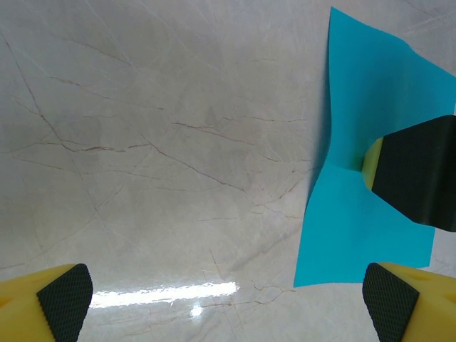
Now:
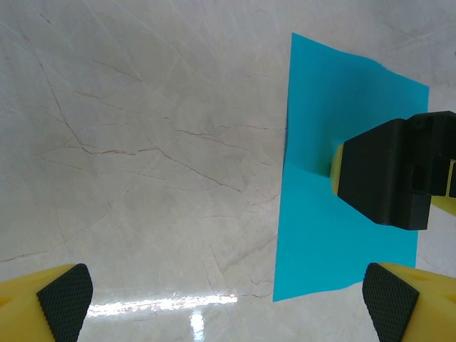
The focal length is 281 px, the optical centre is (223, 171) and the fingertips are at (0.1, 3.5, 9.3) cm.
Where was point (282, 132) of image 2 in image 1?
[292, 124]
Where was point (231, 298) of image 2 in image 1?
[232, 306]
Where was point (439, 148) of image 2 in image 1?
out of view
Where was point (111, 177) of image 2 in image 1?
[97, 178]
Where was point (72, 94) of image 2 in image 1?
[48, 80]
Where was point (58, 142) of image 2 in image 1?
[33, 138]
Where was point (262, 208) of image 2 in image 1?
[268, 208]
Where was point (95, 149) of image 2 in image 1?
[77, 146]
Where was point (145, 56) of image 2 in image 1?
[136, 36]
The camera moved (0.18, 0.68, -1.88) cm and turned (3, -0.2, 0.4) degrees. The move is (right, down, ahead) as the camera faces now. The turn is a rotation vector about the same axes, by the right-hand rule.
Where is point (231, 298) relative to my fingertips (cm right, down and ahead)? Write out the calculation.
Same point in image 1: (232, 306)
Lens distortion: small
Without the rotation = (232, 306) rotated by (-3, 0.2, -0.4) degrees = (234, 325)
Shift in y = 325 − 298 = 27 px
Pixels from centre = 325 − 171 = 154 px
Depth = (focal length × move down − pixels from centre × move ahead) / shift = (281 × 0.68 − 154 × (-1.88)) / 27 = (191.08 − (-289.52)) / 27 = 480.6 / 27 = 17.8 cm
Right of the camera = (x − centre x) × depth / focal length = (231 − 223) × 17.8 / 281 = 0.5 cm
Down from the camera = (y − centre y) × depth / focal length = (298 − 171) × 17.8 / 281 = 8.0 cm
From the fingertips = (right, down, depth) − fingertips = (0.5, 8.0, 17.8) − (0.1, 3.5, 9.3) = (0.4, 4.5, 8.5) cm
Between the fingers? no
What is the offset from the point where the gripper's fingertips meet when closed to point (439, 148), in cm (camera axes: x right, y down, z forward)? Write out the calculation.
Same point in image 1: out of view, so can't triangulate
Depth by eye ≈ 14.0 cm
Right of the camera = (x − centre x) × depth / focal length = (439 − 223) × 14.0 / 281 = 10.8 cm
Down from the camera = (y − centre y) × depth / focal length = (148 − 171) × 14.0 / 281 = -1.1 cm
From the fingertips = (right, down, depth) − fingertips = (10.8, -1.1, 14.0) − (0.1, 3.5, 9.3) = (10.7, -4.6, 4.7) cm
Between the fingers? no
